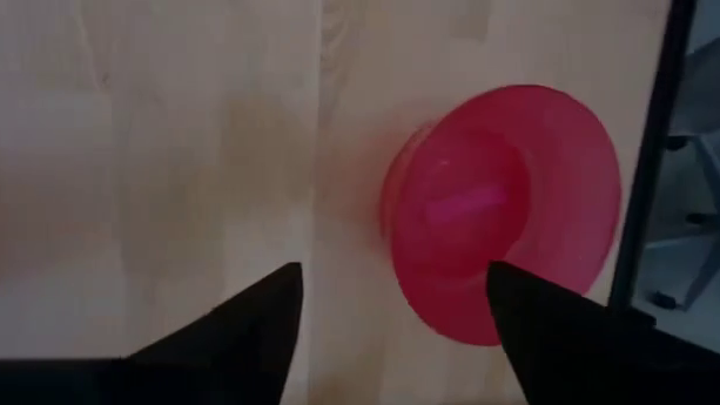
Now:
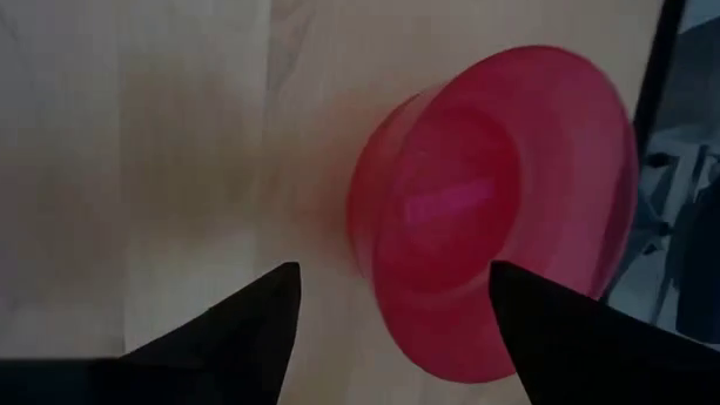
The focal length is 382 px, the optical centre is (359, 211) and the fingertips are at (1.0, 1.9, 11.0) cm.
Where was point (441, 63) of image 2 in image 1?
[456, 90]
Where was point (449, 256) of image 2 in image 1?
[467, 247]
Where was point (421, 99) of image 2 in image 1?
[432, 122]
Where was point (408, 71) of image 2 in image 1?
[427, 97]
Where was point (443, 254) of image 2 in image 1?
[462, 245]
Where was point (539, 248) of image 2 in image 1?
[546, 245]
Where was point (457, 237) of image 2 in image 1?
[474, 231]
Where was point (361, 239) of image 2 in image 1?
[388, 234]
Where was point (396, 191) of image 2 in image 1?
[414, 195]
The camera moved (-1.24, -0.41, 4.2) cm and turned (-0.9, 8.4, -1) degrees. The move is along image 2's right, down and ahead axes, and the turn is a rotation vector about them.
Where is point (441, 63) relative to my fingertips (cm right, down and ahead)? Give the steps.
Same point in image 1: (456, 90)
Lens distortion: small
With the camera's turn undone = (456, 90) rotated by (0.9, -8.4, 1) degrees = (401, 88)
Shift in x = 401 - 441 = -40 px
Pixels from centre = 401 - 359 = 42 px
Depth = (focal length * move right - pixels from centre * move ahead) / shift = (382 * (-1.24) - 42 * 4.2) / (-40) = (-473.68 - 176.4) / (-40) = -650.08 / (-40) = 16.3 cm
Right of the camera = (x - centre x) * depth / focal length = (441 - 359) * 16.3 / 382 = 3.5 cm
Down from the camera = (y - centre y) * depth / focal length = (63 - 211) * 16.3 / 382 = -6.3 cm
From the fingertips = (right, down, depth) - fingertips = (3.5, -6.3, 16.3) - (1.0, 1.9, 11.0) = (2.5, -8.2, 5.3) cm
Would closing now pinch that exact spot? no
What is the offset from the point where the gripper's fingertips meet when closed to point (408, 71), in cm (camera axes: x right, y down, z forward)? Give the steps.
Same point in image 1: (427, 97)
Lens distortion: small
With the camera's turn undone = (427, 97) rotated by (0.9, -8.4, 1) degrees = (372, 93)
Shift in x = 372 - 408 = -36 px
Pixels from centre = 372 - 359 = 13 px
Depth = (focal length * move right - pixels from centre * move ahead) / shift = (382 * (-1.24) - 13 * 4.2) / (-36) = (-473.68 - 54.6) / (-36) = -528.28 / (-36) = 14.7 cm
Right of the camera = (x - centre x) * depth / focal length = (408 - 359) * 14.7 / 382 = 1.9 cm
Down from the camera = (y - centre y) * depth / focal length = (71 - 211) * 14.7 / 382 = -5.4 cm
From the fingertips = (right, down, depth) - fingertips = (1.9, -5.4, 14.7) - (1.0, 1.9, 11.0) = (0.9, -7.3, 3.7) cm
Would closing now pinch that exact spot? no
